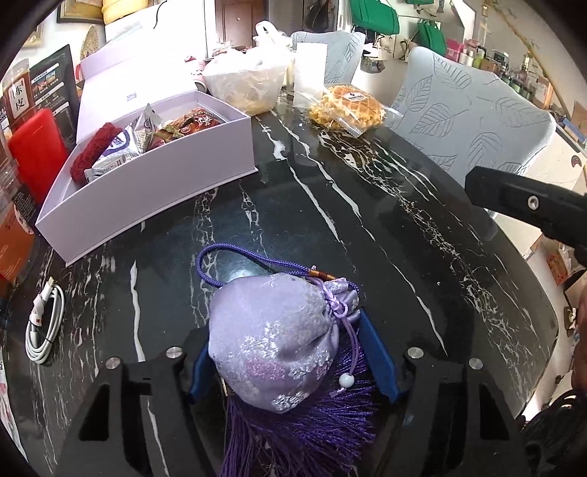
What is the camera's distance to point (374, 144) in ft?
0.877

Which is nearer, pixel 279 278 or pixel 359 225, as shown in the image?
pixel 279 278

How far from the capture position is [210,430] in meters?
0.082

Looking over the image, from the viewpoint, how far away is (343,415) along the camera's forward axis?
0.288 feet

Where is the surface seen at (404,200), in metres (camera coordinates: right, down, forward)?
(0.108, -0.047, 0.195)

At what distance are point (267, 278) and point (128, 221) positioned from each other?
0.152 meters

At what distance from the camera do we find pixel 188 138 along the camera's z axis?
150 millimetres

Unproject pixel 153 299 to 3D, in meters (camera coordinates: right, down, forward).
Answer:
(-0.093, 0.034, 0.127)

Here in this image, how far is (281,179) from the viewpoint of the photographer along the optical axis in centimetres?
20.6

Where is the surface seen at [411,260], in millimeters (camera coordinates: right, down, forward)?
(89, 9, 151)

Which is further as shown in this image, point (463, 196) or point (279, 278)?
point (463, 196)

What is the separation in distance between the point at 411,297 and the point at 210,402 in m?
0.137

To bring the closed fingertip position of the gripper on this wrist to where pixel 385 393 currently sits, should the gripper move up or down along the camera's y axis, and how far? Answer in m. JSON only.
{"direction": "down", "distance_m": 0.020}

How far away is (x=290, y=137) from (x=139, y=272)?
232mm

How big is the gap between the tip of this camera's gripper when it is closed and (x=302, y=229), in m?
0.061

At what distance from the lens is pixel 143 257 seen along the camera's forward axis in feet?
0.484

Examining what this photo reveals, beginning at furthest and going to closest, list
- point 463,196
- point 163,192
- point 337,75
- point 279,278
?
point 337,75, point 463,196, point 163,192, point 279,278

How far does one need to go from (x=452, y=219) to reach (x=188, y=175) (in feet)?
0.826

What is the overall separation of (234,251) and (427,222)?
0.167 m

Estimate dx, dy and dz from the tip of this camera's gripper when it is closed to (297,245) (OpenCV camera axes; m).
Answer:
(0.004, -0.037, 0.027)

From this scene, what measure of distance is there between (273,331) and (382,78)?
238.1cm

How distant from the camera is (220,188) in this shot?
197 millimetres

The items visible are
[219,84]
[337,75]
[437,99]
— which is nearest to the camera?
[219,84]

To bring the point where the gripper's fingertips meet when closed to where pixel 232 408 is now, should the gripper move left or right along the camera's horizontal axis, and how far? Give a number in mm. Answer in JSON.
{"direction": "left", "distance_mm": 30}

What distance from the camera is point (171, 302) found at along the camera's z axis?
0.416ft

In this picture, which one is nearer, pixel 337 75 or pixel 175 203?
pixel 175 203

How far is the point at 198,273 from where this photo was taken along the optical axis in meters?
0.141
